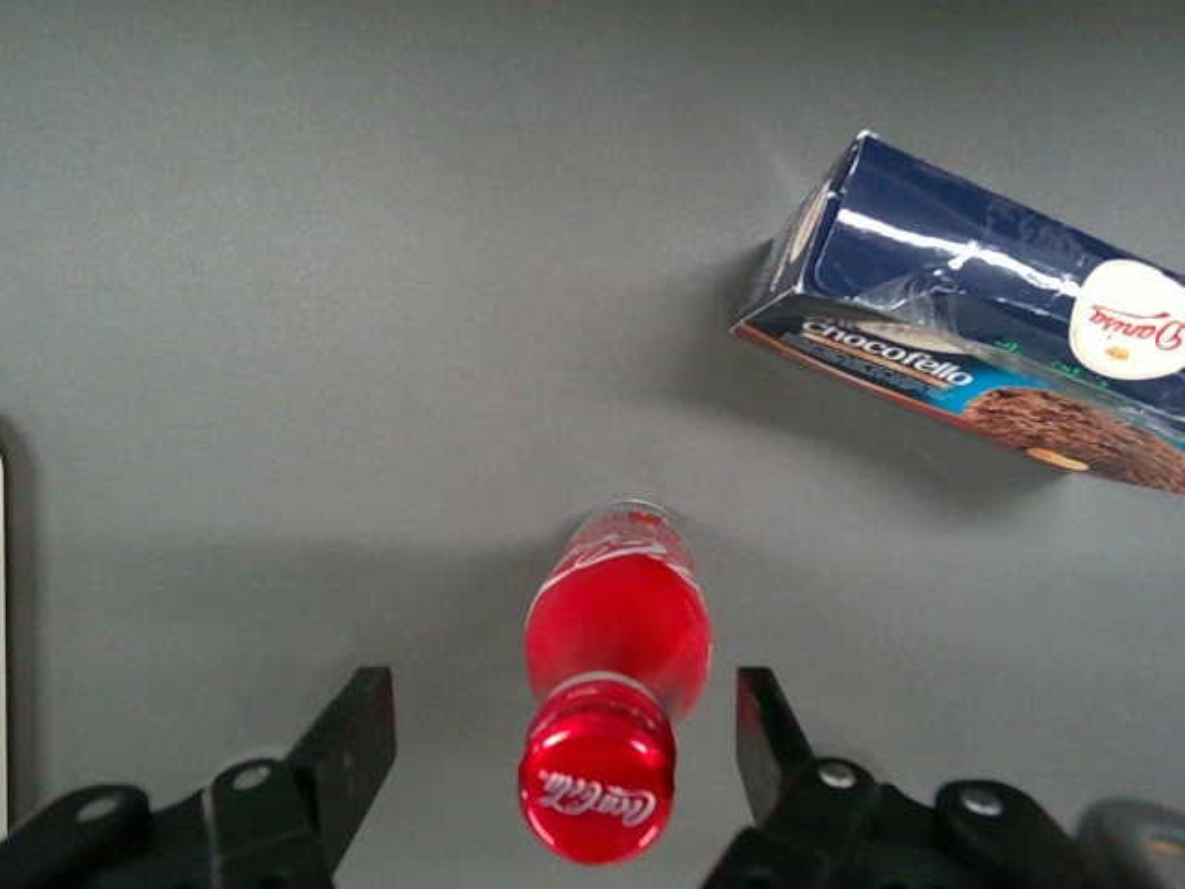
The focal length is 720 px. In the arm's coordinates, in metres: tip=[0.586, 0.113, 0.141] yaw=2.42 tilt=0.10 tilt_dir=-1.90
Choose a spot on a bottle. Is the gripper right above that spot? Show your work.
Bottle: at (619, 630)
Where the gripper would land: (556, 690)
Offset right in the picture: about 0.014 m
Offset up in the picture: about 0.010 m
Picture right, in the arm's axes = (cos(yaw), sin(yaw)) = (cos(2.42), sin(2.42)) = (-0.751, 0.661)
Picture up, in the arm's axes = (-sin(yaw), cos(yaw)) = (-0.661, -0.751)
Move = offset right * picture right + offset up * picture up = 0.014 * (-0.751, 0.661) + 0.010 * (-0.661, -0.751) = (-0.017, 0.002) m
Target = tip + move = (0.586, 0.113) + (-0.017, 0.002) = (0.569, 0.115) m
Length of the move = sqrt((-0.017)^2 + 0.002^2) = 0.017 m
Lined up (within 0.02 m)? 0.017 < 0.02, so yes
